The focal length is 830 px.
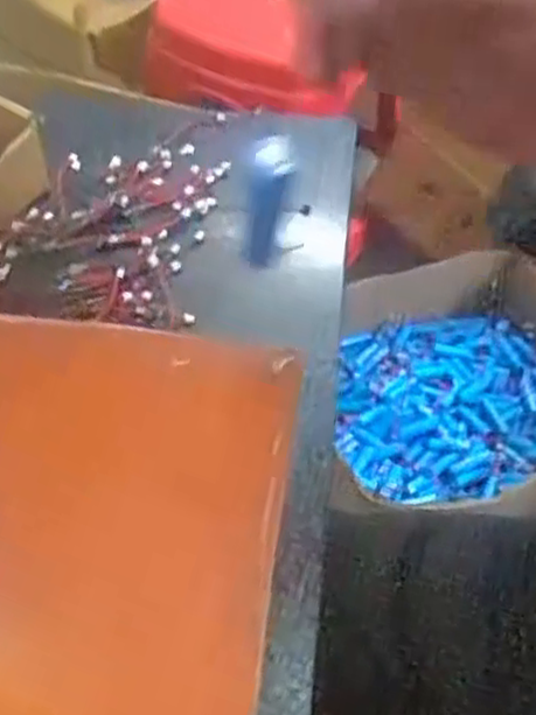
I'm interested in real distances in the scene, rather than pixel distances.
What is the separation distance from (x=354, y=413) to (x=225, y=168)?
543 mm

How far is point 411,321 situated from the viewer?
3.587 feet

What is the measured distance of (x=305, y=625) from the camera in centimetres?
34.3

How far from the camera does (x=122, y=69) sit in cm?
110.2

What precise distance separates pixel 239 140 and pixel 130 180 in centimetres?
7.1

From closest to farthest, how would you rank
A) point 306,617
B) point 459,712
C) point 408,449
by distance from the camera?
point 306,617 → point 459,712 → point 408,449

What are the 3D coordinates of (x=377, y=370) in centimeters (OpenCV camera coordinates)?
(13.4, 1.7, 103.6)

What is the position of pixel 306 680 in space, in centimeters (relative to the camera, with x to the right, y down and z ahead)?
(1.6, 13.2, 33.3)

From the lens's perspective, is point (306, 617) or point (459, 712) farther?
point (459, 712)

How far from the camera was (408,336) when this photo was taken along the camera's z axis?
1076 millimetres

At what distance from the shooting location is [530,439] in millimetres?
993

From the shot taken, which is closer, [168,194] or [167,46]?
[168,194]

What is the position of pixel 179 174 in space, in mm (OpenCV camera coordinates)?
(-53, -109, 503)

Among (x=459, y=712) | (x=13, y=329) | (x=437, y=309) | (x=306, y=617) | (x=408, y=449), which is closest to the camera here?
(x=13, y=329)

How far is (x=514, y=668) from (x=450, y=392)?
58.7 centimetres

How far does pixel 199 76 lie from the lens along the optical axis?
107.0 centimetres

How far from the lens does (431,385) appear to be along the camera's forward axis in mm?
1023

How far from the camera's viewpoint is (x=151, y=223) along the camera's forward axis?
1.572 feet

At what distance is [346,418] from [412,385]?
9.3cm

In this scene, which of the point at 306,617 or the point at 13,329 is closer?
the point at 13,329

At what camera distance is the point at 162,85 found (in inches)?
43.37

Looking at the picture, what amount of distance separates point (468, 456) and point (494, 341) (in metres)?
0.167

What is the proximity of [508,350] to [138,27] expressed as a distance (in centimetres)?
60.9
